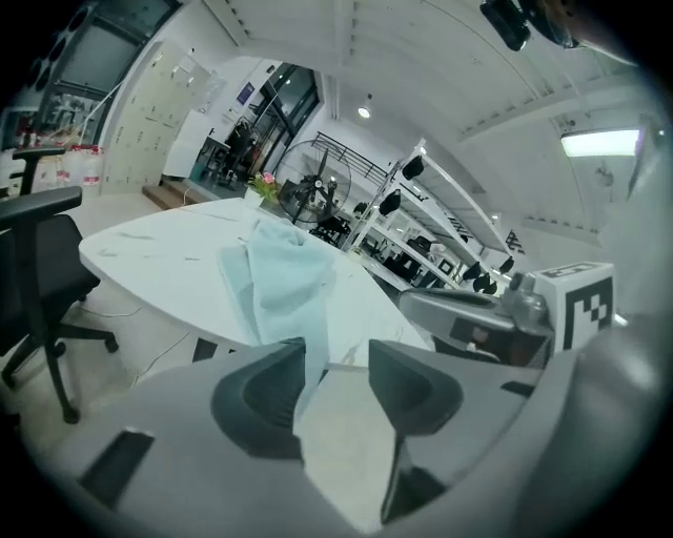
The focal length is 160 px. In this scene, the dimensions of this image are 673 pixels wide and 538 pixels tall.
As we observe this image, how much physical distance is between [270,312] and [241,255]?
14.2cm

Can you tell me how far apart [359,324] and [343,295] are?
9.5cm

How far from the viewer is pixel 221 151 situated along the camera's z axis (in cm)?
245.9

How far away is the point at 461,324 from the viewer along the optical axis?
0.320ft

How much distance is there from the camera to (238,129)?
2.497 metres

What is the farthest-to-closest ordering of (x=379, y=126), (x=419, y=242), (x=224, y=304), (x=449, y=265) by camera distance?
(x=379, y=126) → (x=419, y=242) → (x=449, y=265) → (x=224, y=304)

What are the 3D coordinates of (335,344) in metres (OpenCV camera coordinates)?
(0.000, 0.115, 0.217)

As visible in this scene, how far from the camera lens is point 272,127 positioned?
3.793 m

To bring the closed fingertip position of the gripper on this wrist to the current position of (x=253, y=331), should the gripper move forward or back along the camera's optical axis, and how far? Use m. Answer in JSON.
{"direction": "forward", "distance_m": 0.048}

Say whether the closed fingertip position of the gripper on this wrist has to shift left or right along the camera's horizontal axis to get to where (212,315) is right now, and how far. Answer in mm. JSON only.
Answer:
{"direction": "left", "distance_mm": 138}

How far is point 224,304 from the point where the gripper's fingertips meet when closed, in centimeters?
14.9

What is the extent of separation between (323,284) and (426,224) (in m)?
1.986

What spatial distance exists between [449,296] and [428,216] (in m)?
1.704

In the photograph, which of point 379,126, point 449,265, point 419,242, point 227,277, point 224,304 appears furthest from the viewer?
point 379,126

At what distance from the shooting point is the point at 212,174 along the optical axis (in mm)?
2655

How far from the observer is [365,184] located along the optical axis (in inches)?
257.41

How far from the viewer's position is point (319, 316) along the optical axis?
0.826 ft

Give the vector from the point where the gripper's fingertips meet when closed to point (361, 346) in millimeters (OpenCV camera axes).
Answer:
(34, 80, 132)

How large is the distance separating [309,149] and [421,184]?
1.477m

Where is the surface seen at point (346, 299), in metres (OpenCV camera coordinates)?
(0.025, 0.082, 0.370)

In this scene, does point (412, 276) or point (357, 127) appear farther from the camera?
point (357, 127)

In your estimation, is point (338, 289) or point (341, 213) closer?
point (338, 289)

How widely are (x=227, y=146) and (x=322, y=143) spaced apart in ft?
8.632

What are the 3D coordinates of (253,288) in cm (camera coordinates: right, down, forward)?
(-12.0, 3.4, 21.6)

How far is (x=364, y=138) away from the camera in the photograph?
587.7 centimetres

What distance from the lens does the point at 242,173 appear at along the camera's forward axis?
3735 mm
